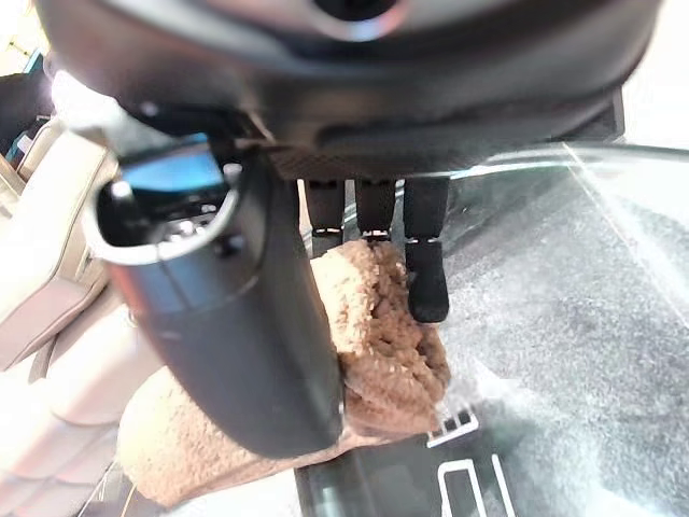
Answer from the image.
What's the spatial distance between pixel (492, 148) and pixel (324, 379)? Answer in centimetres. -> 6.1 centimetres
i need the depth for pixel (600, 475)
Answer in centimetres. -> 10.0 centimetres
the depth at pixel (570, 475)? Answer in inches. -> 4.1 inches
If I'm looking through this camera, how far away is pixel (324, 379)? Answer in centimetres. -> 7.7 centimetres
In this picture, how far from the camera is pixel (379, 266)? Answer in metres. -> 0.119 metres
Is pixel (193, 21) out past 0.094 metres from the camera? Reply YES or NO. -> NO
